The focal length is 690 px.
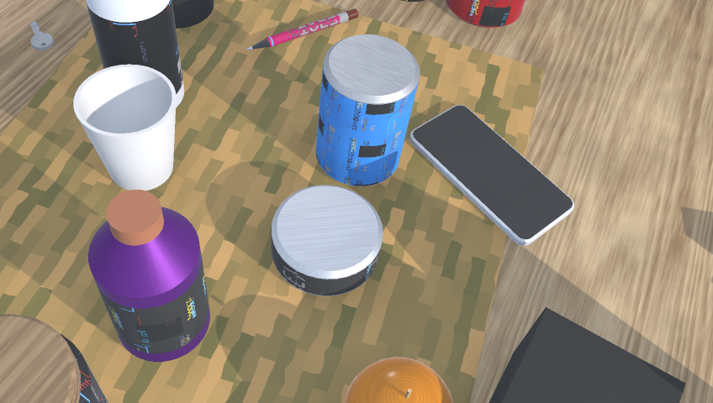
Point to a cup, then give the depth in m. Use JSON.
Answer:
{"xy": [130, 111], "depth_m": 0.566}

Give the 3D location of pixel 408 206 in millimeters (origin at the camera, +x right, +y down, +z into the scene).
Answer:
(44, 4, 587)

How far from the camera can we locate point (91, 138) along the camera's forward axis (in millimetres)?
513

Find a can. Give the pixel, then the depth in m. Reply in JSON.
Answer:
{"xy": [365, 108], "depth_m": 0.511}

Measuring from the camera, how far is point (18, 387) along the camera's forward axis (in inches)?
12.50

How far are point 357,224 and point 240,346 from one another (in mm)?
125

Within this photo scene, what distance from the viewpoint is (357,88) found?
0.507 metres

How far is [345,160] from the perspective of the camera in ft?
1.849

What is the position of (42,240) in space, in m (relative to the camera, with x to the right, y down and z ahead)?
(-0.241, 0.030, 0.533)

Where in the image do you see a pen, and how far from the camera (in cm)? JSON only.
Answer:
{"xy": [306, 29], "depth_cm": 68.9}

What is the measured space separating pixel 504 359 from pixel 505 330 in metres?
0.024

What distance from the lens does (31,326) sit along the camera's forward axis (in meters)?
0.335

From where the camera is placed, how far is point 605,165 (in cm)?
63.8

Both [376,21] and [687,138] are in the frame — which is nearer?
[687,138]

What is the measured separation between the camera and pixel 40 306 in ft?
1.645

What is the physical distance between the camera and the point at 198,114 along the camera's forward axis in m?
0.622

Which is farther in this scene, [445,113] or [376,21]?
[376,21]

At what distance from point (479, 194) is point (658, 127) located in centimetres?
21.6

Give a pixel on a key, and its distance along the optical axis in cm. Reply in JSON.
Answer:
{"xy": [40, 39], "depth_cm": 65.3}

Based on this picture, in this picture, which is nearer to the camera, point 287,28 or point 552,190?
point 552,190

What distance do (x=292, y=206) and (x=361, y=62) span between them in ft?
0.397
